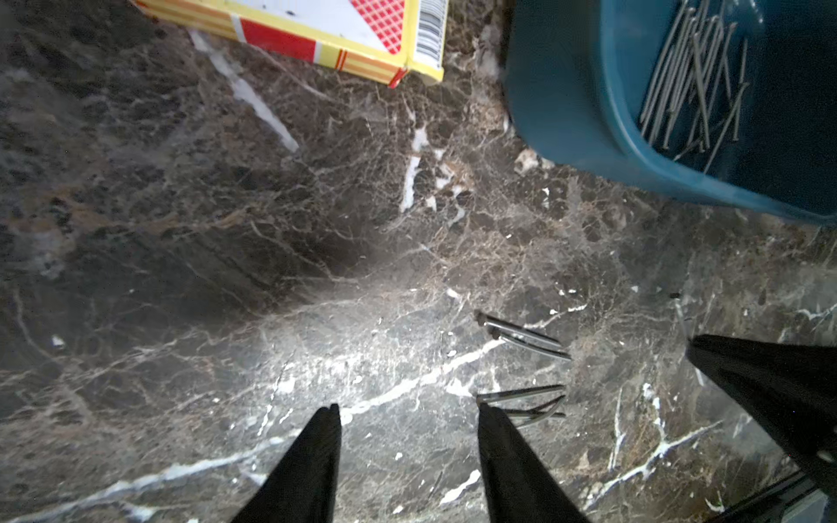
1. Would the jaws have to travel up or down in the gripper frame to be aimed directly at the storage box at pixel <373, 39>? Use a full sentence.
In the tool frame, pointing straight at the storage box at pixel <373, 39> requires the gripper to move up.
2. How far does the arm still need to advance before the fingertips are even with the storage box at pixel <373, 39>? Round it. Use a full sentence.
The storage box at pixel <373, 39> lies ahead of the gripper tips, along the gripper axis, by 7 centimeters.
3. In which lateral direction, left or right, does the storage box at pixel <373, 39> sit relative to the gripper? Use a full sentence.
Aligning the TCP with the storage box at pixel <373, 39> requires a shift to the left.
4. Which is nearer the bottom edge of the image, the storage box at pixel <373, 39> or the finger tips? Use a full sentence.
The finger tips are nearer the bottom of the image than the storage box at pixel <373, 39>.
